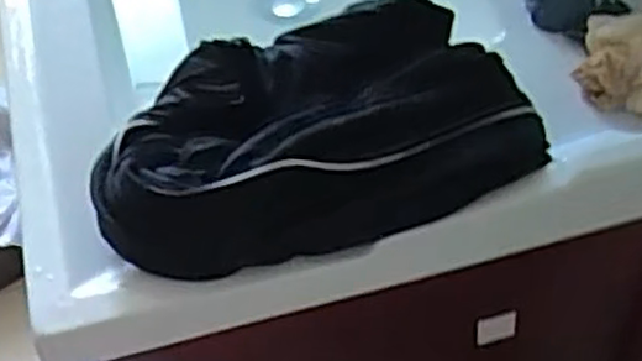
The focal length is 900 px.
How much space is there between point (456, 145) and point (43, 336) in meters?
0.248

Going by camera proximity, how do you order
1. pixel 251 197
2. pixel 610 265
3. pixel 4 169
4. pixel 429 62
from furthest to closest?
pixel 4 169 → pixel 610 265 → pixel 429 62 → pixel 251 197

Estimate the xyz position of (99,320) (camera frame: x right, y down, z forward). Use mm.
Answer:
(-119, 75, 480)

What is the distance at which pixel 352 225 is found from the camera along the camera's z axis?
491 mm

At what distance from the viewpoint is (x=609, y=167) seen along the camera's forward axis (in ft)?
1.675

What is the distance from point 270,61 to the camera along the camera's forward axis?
0.547 metres

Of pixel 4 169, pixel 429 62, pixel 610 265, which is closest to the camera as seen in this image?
pixel 429 62

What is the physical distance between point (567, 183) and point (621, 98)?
106 millimetres

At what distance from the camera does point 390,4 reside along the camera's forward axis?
0.552 metres

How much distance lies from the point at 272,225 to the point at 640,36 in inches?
10.51

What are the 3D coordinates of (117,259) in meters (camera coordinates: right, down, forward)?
(-0.114, 0.044, 0.501)

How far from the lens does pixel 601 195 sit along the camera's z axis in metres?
0.520

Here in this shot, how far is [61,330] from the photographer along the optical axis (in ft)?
1.570

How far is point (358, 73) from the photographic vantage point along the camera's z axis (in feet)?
1.730

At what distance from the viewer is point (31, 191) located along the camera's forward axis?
0.542 metres

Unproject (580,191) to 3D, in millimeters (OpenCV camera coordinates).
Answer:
(145, 6, 512)

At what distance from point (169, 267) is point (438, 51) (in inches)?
7.96

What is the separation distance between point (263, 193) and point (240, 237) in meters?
0.032

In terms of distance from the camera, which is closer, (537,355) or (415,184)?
(415,184)

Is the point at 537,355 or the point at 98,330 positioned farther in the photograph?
the point at 537,355

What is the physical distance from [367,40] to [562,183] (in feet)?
0.464

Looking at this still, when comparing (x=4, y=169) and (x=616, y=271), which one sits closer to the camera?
(x=616, y=271)

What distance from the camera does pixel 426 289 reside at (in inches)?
31.22
